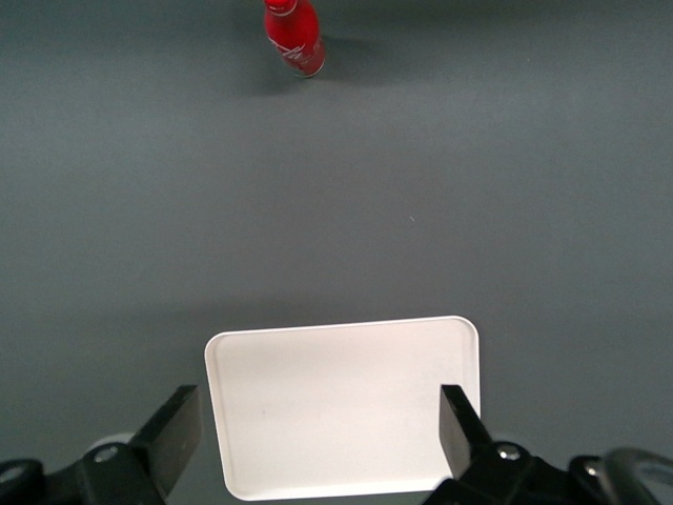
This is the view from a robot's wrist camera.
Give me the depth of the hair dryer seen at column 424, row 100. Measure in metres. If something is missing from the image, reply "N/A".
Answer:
N/A
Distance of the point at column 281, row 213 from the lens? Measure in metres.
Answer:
0.538 metres
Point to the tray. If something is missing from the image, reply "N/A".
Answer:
column 347, row 359
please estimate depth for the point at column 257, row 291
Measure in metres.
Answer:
0.556 metres
